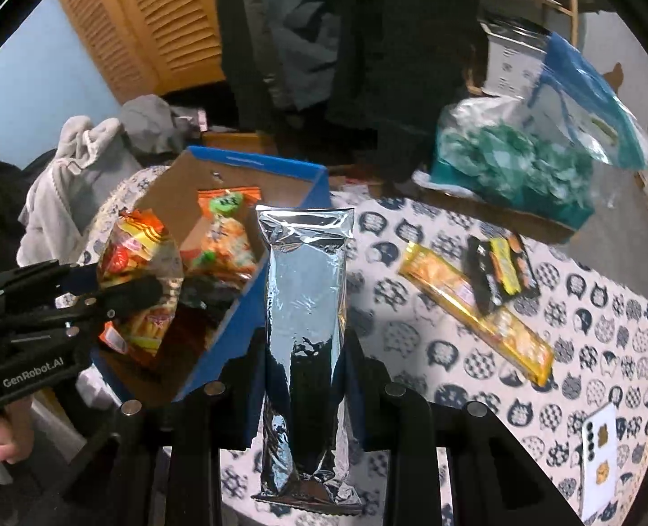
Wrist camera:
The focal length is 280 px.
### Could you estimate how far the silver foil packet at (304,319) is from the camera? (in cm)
~11 centimetres

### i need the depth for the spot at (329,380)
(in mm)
~100 millimetres

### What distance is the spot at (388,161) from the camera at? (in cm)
~44 centimetres

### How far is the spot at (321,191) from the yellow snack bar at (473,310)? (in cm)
~20 centimetres

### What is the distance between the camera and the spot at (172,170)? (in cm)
~34 centimetres

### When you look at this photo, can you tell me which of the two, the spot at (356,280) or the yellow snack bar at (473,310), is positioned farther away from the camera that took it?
the spot at (356,280)

